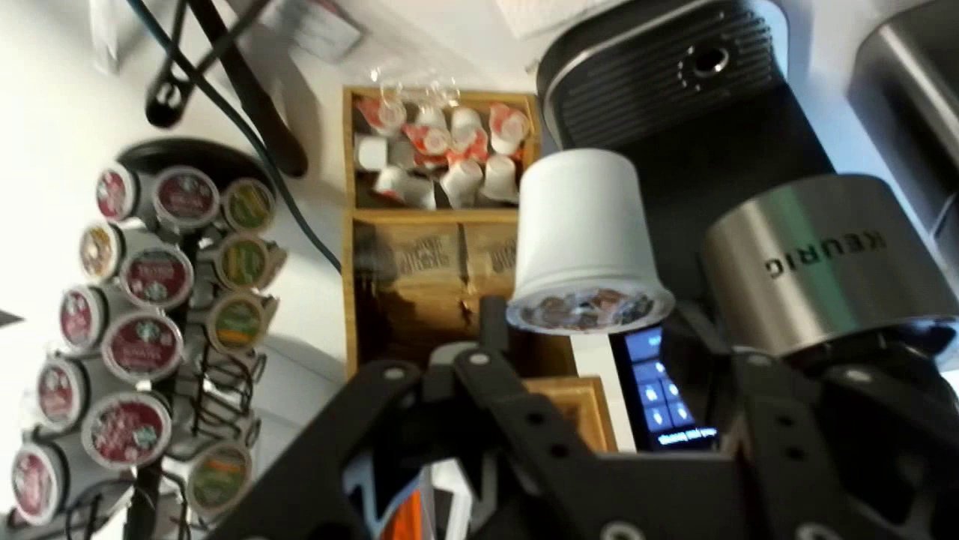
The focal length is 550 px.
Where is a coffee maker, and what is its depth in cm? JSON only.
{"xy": [824, 259], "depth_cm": 28.7}
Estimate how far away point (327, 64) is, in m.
0.446
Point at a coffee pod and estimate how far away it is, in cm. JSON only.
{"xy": [588, 217], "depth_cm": 16.0}
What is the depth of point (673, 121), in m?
0.494
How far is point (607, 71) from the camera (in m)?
0.438
